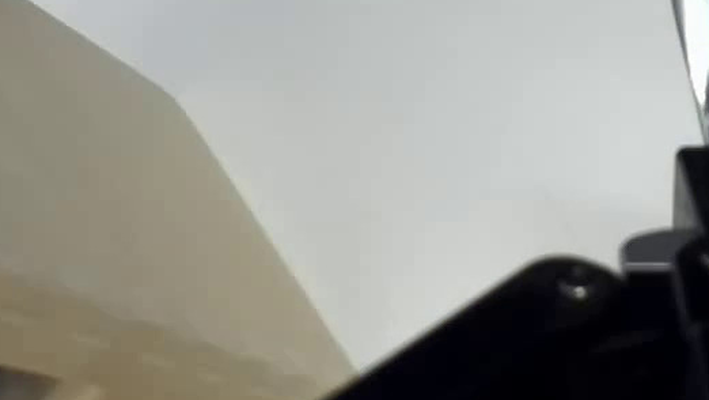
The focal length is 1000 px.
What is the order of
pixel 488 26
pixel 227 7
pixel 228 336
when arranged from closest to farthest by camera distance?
pixel 228 336, pixel 488 26, pixel 227 7

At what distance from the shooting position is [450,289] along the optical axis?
0.283 m

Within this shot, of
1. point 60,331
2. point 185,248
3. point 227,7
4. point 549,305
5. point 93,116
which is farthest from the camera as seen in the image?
point 227,7

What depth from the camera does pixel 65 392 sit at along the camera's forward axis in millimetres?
217

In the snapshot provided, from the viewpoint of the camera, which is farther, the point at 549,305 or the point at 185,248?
the point at 185,248

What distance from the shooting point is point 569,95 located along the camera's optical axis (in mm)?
286

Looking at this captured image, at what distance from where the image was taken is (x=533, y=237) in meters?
0.276

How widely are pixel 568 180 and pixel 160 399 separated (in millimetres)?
120

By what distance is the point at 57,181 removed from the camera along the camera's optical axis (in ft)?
0.742

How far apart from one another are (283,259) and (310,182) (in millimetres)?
25

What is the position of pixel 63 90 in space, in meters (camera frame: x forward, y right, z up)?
(0.273, -0.072, 0.029)

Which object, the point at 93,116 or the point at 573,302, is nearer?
the point at 573,302

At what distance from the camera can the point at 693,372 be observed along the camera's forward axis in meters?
0.095

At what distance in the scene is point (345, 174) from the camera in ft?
1.030

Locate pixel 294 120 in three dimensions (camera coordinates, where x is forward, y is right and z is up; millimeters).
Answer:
(332, -19, 26)

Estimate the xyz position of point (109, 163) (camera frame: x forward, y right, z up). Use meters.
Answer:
(0.259, -0.058, 0.009)

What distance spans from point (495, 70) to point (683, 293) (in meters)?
0.192

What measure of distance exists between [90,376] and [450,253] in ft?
0.361

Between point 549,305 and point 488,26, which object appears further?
point 488,26

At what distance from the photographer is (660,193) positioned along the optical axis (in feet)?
0.859

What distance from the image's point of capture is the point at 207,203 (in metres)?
0.296

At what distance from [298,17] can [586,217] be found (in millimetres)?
131

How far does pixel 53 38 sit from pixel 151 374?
123mm
